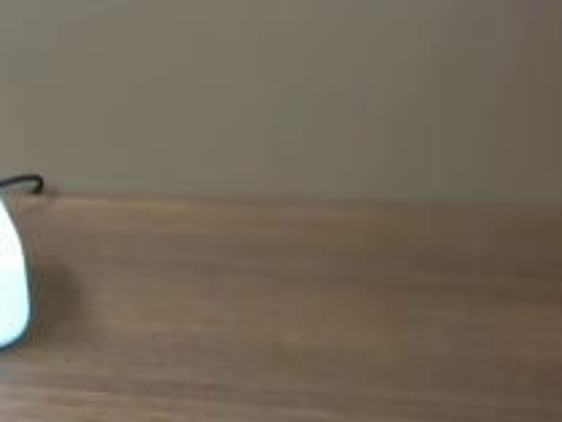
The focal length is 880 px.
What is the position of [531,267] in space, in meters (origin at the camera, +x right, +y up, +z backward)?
(0.144, -0.034, -0.579)

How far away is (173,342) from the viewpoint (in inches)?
18.43

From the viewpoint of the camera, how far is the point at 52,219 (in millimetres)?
589

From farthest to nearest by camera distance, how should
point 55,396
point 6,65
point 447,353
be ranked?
point 6,65 → point 447,353 → point 55,396

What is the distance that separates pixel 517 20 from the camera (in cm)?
60.0

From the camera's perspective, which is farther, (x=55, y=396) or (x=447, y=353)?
(x=447, y=353)

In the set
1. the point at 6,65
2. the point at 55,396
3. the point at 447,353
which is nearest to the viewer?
the point at 55,396

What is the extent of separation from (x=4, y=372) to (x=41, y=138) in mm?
225

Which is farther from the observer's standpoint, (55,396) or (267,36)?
(267,36)

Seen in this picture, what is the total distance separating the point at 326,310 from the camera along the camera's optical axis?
511 mm

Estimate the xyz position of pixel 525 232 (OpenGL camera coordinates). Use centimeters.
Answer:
(15.2, -1.4, -62.2)

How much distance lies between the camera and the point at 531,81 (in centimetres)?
61.9

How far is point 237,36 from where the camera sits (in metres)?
0.586

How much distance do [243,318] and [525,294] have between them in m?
0.165

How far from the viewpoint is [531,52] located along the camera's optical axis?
610 millimetres

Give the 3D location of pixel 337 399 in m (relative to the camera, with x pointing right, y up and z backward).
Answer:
(0.024, -0.090, -0.436)

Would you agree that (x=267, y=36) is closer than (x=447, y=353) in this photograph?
No

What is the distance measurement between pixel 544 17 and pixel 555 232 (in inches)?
5.41

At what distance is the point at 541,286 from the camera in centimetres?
55.9

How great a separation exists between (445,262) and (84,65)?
0.263 metres

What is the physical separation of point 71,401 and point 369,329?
17.1 cm

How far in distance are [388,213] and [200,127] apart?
0.141 meters

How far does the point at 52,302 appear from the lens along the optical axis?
1.620ft
